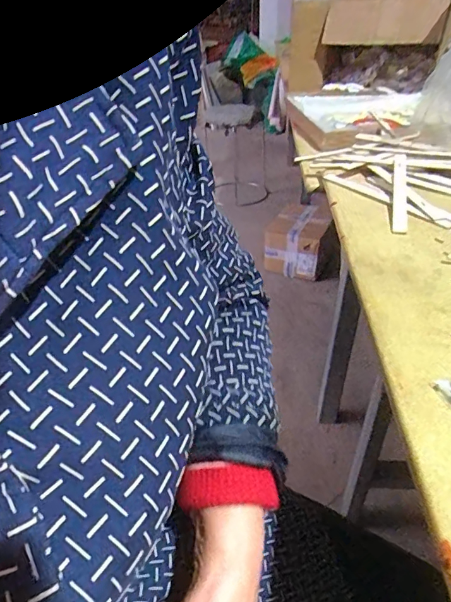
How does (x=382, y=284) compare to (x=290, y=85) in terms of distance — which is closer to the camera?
(x=382, y=284)

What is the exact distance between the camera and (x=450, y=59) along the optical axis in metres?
0.61

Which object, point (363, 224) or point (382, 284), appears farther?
point (363, 224)

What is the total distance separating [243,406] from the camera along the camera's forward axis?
303mm

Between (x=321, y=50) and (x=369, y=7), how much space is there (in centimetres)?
15.4

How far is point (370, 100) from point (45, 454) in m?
1.17

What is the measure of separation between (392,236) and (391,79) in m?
0.90

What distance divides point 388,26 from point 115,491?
1280 millimetres

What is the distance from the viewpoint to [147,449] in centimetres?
15.6

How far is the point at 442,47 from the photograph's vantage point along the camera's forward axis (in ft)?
3.22

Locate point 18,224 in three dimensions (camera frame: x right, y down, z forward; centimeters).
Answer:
(-6.7, -2.5, 13.8)

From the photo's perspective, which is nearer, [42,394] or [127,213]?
[42,394]

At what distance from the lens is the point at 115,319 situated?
16.3 cm

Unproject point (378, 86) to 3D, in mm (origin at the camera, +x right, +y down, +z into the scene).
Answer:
(406, -571, 1132)

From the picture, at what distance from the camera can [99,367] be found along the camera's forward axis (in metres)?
0.15

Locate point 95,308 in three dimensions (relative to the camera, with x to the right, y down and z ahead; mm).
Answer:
(-50, 3, 163)

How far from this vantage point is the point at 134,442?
0.15 meters

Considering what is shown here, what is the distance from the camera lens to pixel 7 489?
12.6cm

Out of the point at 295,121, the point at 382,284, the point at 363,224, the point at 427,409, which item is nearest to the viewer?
the point at 427,409

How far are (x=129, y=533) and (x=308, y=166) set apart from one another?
0.63 m

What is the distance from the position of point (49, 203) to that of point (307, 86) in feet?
3.81

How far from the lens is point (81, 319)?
0.16 m

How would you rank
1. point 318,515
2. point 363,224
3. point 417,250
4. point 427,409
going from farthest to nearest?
point 318,515
point 363,224
point 417,250
point 427,409
